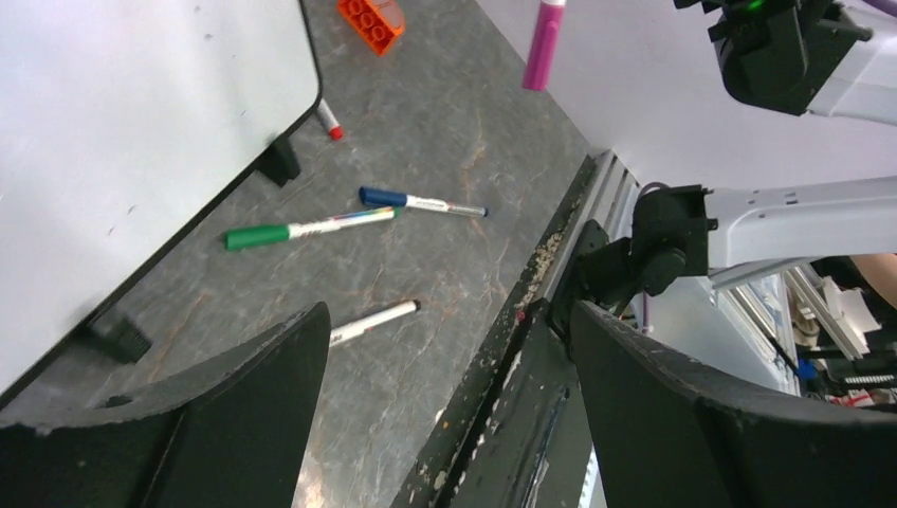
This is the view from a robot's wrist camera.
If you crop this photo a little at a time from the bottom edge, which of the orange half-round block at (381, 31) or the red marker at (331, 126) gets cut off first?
the red marker
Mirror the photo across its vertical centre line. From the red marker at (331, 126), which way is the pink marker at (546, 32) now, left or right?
left
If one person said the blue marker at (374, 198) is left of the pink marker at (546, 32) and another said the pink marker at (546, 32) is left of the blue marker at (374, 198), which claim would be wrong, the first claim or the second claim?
the second claim
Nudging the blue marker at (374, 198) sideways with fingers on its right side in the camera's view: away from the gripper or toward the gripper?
away from the gripper
